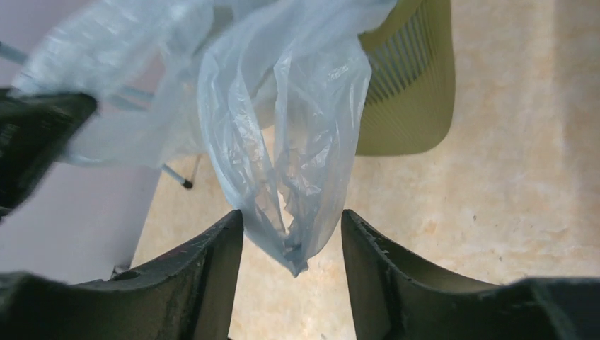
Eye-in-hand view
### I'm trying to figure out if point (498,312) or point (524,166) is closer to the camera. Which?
Point (498,312)

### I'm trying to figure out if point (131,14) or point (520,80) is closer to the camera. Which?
Point (131,14)

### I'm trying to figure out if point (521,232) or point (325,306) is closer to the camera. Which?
Point (521,232)

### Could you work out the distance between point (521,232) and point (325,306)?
Around 290 millimeters

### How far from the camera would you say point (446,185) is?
Around 432 millimeters

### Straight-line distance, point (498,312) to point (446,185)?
Around 432 millimeters

